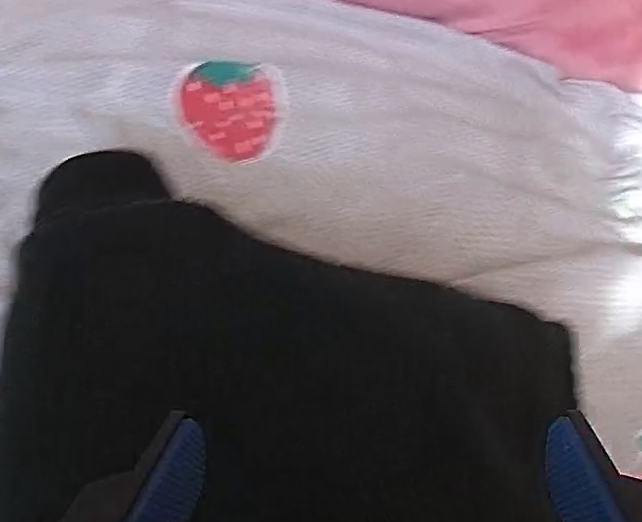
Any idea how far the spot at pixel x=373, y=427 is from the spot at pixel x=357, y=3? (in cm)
31.9 centimetres

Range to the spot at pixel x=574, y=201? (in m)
0.375 metres

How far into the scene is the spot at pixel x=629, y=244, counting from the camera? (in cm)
37.1 centimetres

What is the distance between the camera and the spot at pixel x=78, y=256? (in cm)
20.5 centimetres

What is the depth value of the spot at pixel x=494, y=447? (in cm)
20.7 centimetres

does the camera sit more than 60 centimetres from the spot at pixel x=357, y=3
No

